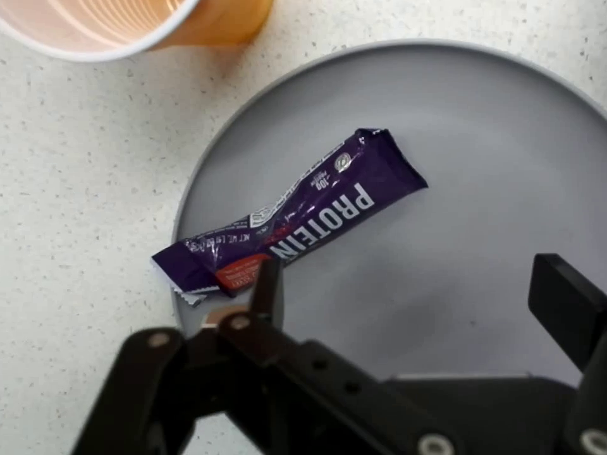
Question: If I'm looking through this camera, how far away is the orange cup at (123,24)? (Unit: millimeters) Answer in a sentence.
Answer: The range from the camera to the orange cup at (123,24) is 194mm.

Question: What's the camera's distance to the point at (232,166)? (Unit: millimeters) Answer in a sentence.
Answer: From the viewpoint of this photo, the point at (232,166) is 256mm away.

Question: What's the depth to the point at (164,243)? (Unit: millimeters) Answer in a sentence.
Answer: Relative to the camera, the point at (164,243) sits at a depth of 285mm.

Question: I want to know how far the point at (140,434) is from the orange cup at (123,24). (Unit: millimeters) Answer in a sentence.
Answer: The vector from the point at (140,434) to the orange cup at (123,24) has a length of 172mm.

Question: What distance separates the point at (174,333) from the camera? (Unit: millimeters) Answer in a sentence.
Answer: In this image, the depth of the point at (174,333) is roughly 109mm.

Question: dist the point at (174,333) to the point at (164,243)? (Unit: millimeters) Answer in a sentence.
Answer: From the point at (174,333) to the point at (164,243) it is 185mm.

Question: Please tell me the depth of the point at (140,434) as seen from the camera. (Unit: millimeters) Answer in a sentence.
Answer: Looking through the camera, the point at (140,434) is about 79mm away.

